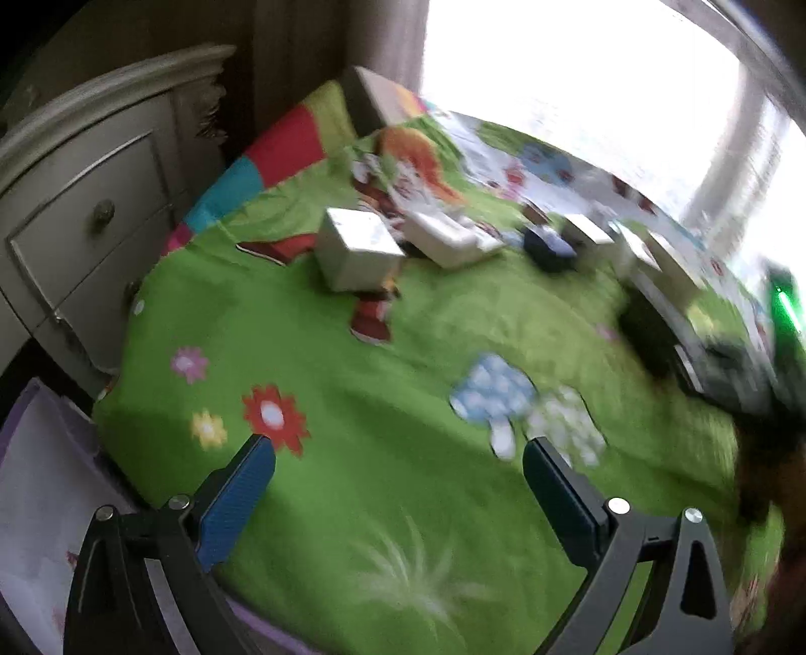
Edge to edge, the white box at pixel (359, 255) spans 5.6cm.
The cartoon-print bed cover lies at roughly 11.6cm from the camera.
